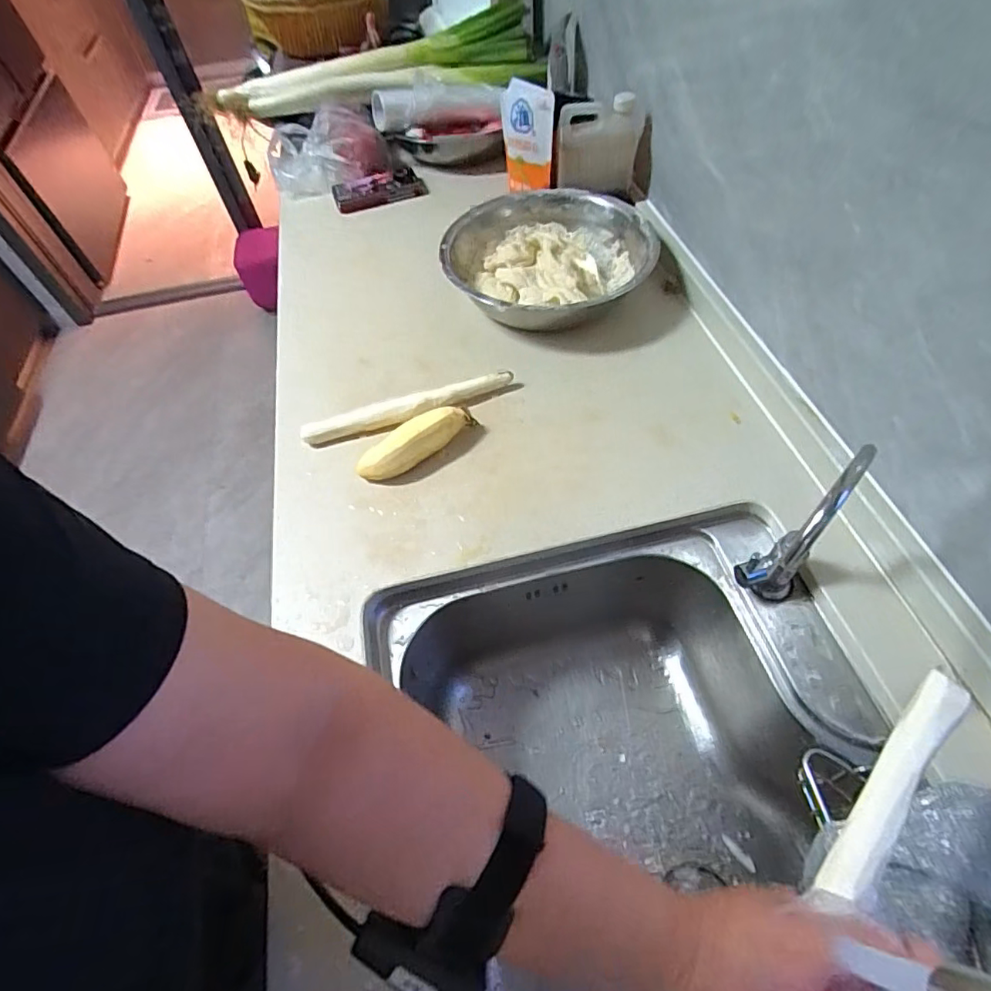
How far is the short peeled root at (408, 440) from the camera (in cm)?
62.2
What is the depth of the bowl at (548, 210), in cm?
78.1
